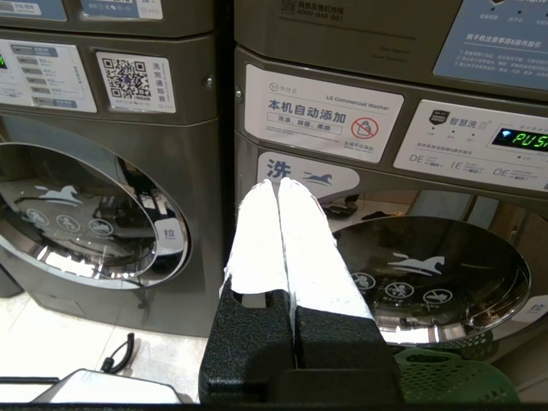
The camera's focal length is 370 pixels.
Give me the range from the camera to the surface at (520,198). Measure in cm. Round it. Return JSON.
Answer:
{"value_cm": 51}
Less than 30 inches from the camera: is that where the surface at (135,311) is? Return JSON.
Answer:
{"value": false}
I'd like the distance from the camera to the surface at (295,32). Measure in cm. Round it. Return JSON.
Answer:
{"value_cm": 40}
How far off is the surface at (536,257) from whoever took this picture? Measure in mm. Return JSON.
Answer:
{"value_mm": 617}
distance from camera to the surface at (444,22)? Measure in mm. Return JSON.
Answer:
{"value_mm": 363}
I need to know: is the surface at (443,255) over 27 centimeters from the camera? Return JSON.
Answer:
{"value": true}
